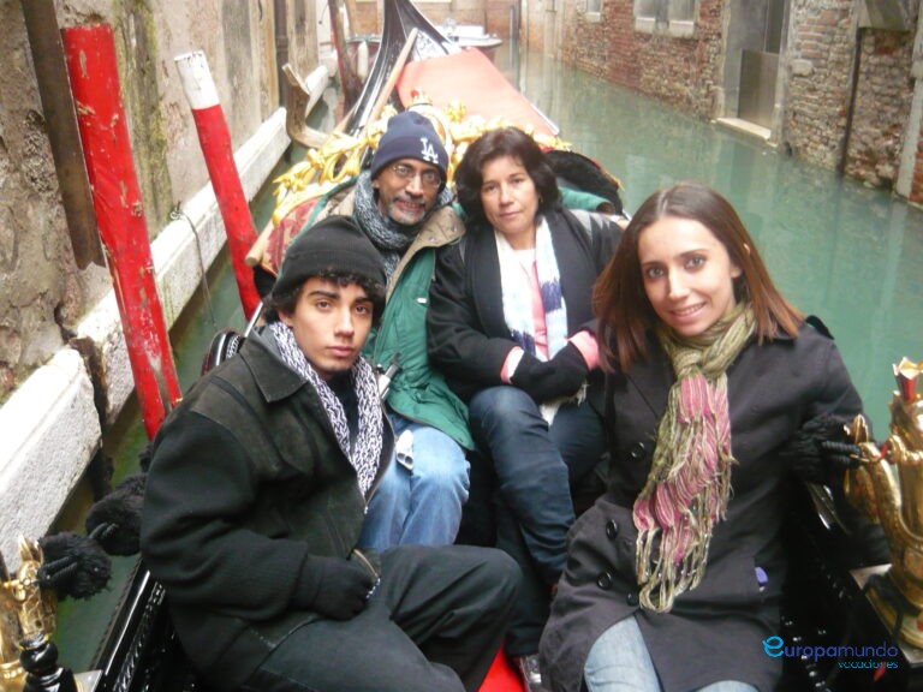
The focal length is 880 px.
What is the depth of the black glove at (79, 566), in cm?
119.0
